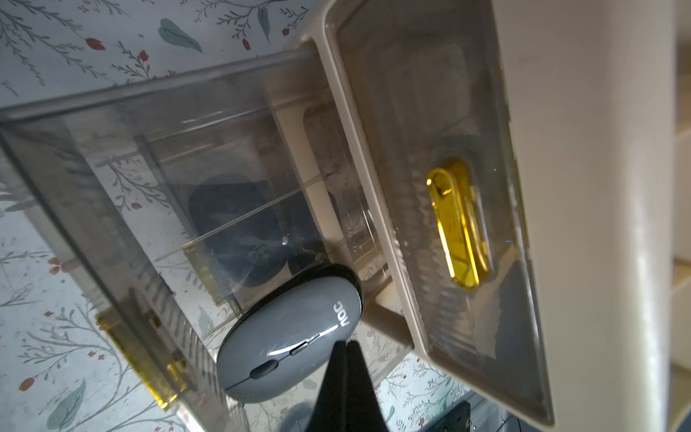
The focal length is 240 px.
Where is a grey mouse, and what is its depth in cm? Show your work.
Location: (277, 345)
Edges: (263, 298), (318, 367)
Size in the image = sqrt((318 - 263)^2 + (367 - 298)^2) = 88 px
True size: about 5.7 cm
Depth = focal length * true size / size in the image = 240 * 5.7 / 88 = 15.5 cm
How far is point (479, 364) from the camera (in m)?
0.12
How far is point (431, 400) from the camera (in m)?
0.43
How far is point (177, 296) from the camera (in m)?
0.21
